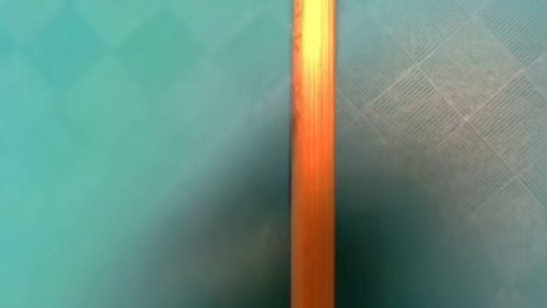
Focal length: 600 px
Question: At what distance from the camera does the surface at 496,134 appear? Give it in metres. Roughly is fine.
Answer: 0.10 m.

Question: Tell me how far into the scene the surface at 69,128 sits, measured from the camera. Give it in metres. Roughly is fine.
Answer: 0.11 m.

Question: The surface at 358,10 — depth? Give it in metres. Roughly is fine.
Answer: 0.10 m.

Question: Guess how far the surface at 10,256 is from the lens. Give it in metres. Roughly is fine.
Answer: 0.11 m.

